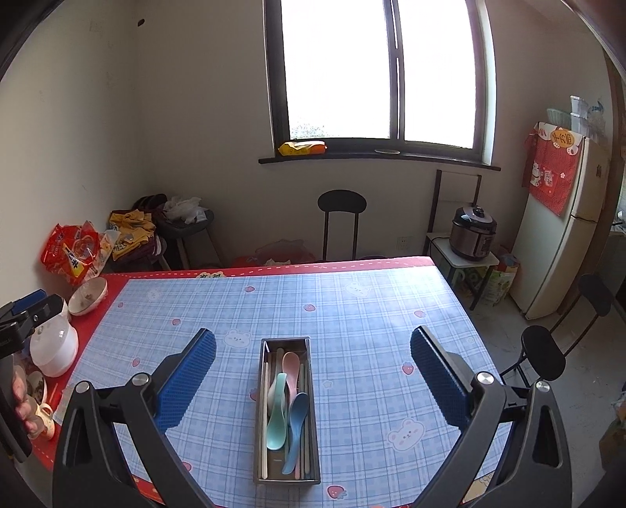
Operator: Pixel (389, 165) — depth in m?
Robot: 1.25 meters.
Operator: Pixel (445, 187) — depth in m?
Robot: 1.32 meters.
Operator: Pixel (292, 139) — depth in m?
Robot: 1.28 meters.
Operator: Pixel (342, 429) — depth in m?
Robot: 0.33 meters.
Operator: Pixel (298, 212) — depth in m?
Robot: 1.39 meters.
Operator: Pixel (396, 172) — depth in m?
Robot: 1.27 meters.
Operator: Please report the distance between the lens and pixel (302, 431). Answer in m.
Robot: Its depth is about 0.33 meters.
